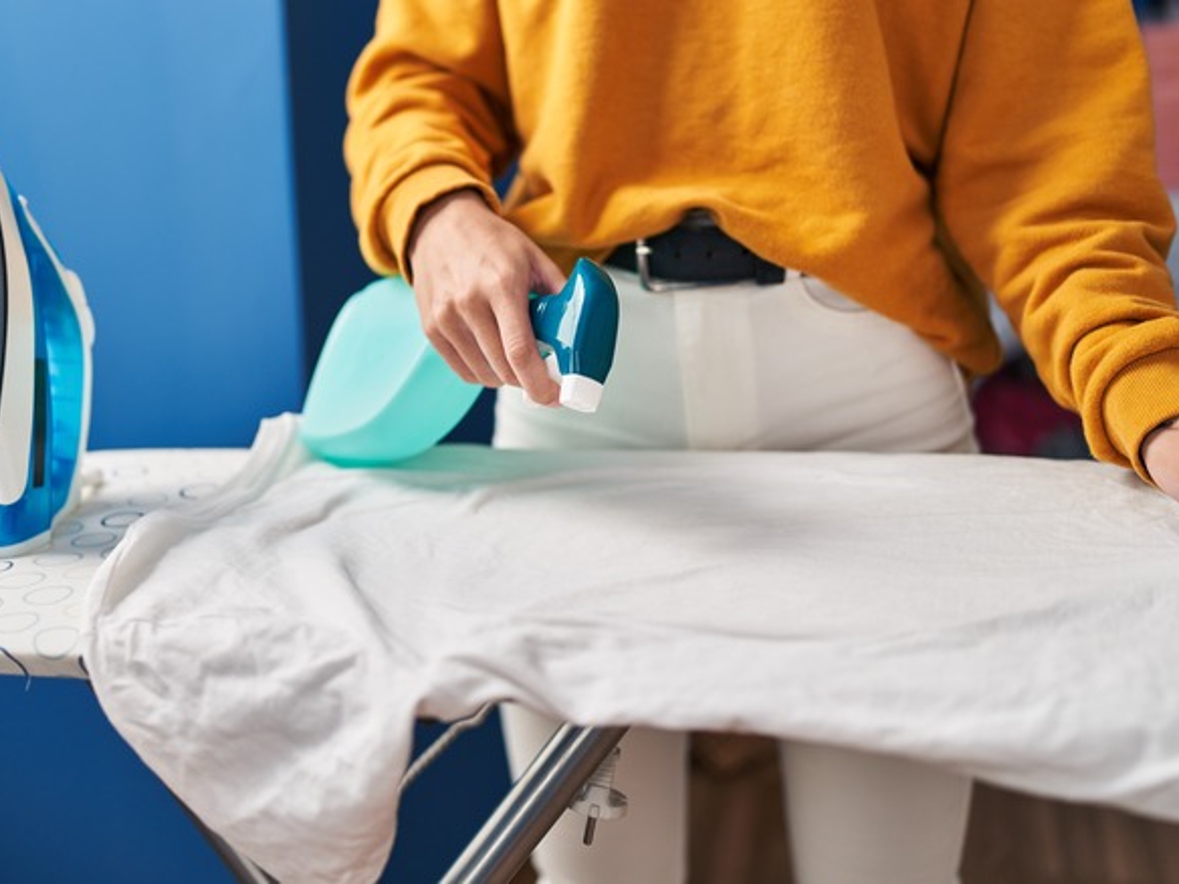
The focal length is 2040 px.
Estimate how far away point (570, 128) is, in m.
1.45
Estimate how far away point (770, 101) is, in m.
1.42
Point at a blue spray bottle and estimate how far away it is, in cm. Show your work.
Position in the image: (420, 386)
Endpoints: (303, 410), (618, 317)
Span in pixels = sqrt((618 - 303)^2 + (410 - 317)^2) = 328 px
Physical span: about 23.1 cm
Distance = focal length * physical span / span in pixels = 2040 * 23.1 / 328 = 143.7 cm
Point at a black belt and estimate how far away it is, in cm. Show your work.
Position in the image: (693, 257)
Endpoints: (612, 253), (784, 269)
Span in pixels = sqrt((784 - 612)^2 + (269 - 253)^2) = 173 px
Physical span: about 12.2 cm
Distance = focal length * physical span / span in pixels = 2040 * 12.2 / 173 = 143.9 cm
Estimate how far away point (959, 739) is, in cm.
104.1
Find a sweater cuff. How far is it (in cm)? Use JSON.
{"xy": [1153, 402], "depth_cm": 126.2}
